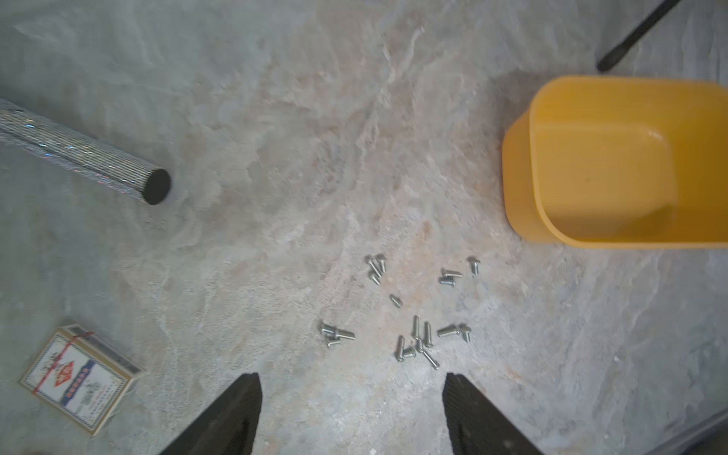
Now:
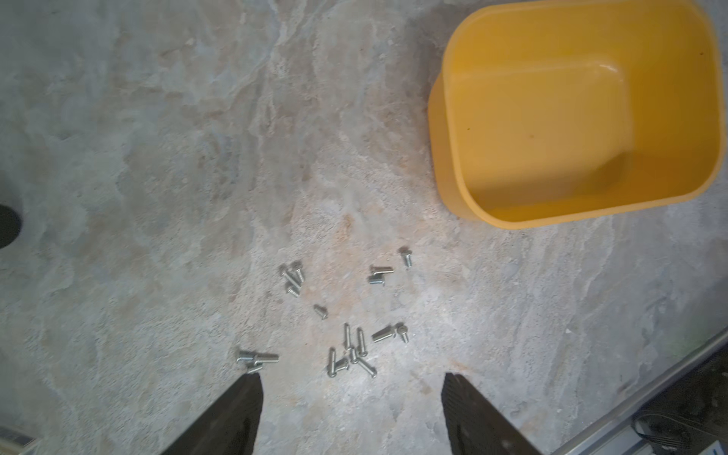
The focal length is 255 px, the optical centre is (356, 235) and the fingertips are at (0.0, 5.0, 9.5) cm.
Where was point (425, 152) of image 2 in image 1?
[495, 181]
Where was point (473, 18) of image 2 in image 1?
[553, 80]
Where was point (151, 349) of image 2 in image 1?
[249, 309]
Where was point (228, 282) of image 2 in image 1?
[322, 263]
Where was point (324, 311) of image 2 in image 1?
[399, 301]
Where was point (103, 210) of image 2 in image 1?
[233, 188]
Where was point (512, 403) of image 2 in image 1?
[561, 420]
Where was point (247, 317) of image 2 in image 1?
[332, 295]
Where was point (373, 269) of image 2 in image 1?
[444, 271]
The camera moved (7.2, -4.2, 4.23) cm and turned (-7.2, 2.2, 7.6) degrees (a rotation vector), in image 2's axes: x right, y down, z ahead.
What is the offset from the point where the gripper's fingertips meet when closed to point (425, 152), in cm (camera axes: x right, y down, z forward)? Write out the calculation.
Same point in image 1: (495, 181)
Lens distortion: small
With the camera's turn undone = (495, 181) rotated by (7.2, -2.2, -7.6) degrees = (477, 130)
Disparity in x = 477 - 425 = 52 px
Pixels from centre = 477 - 356 = 121 px
Depth = (focal length · move right - pixels from centre · move ahead) / disparity = (255 · 7.2 - 121 · 4.23) / 52 = (1836 - 511.83) / 52 = 1324.17 / 52 = 25.5 cm
Right of the camera ≈ 6.9 cm
Down from the camera ≈ -7.8 cm
From the fingertips = (right, down, depth) - fingertips = (6.9, -7.8, 25.5) - (0.0, 5.0, 9.5) = (6.9, -12.8, 16.0) cm
If I closed now, would that point be between the fingertips? no
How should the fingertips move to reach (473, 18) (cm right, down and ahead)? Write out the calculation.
Same point in image 1: (553, 80)
Lens distortion: small
With the camera's turn undone = (553, 80) rotated by (7.2, -2.2, -7.6) degrees = (530, 11)
Disparity in x = 530 - 473 = 57 px
Pixels from centre = 530 - 356 = 174 px
Depth = (focal length · move right - pixels from centre · move ahead) / disparity = (255 · 7.2 - 174 · 4.23) / 57 = (1836 - 736.02) / 57 = 1099.98 / 57 = 19.3 cm
Right of the camera ≈ 8.9 cm
Down from the camera ≈ -15.5 cm
From the fingertips = (right, down, depth) - fingertips = (8.9, -15.5, 19.3) - (0.0, 5.0, 9.5) = (8.9, -20.5, 9.8) cm
If I closed now, would that point be between the fingertips? no
